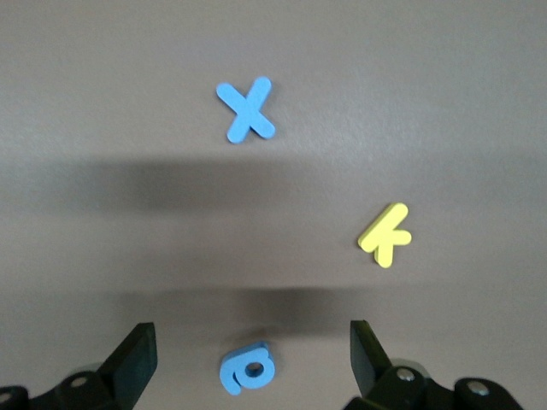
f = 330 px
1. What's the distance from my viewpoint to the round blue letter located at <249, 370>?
Approximately 0.197 meters.
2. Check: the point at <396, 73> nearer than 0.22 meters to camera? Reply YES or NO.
YES.
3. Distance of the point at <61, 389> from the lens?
Approximately 0.100 meters.
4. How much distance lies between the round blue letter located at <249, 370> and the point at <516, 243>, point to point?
Approximately 0.174 meters.
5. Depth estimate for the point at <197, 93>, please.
Approximately 0.177 meters.
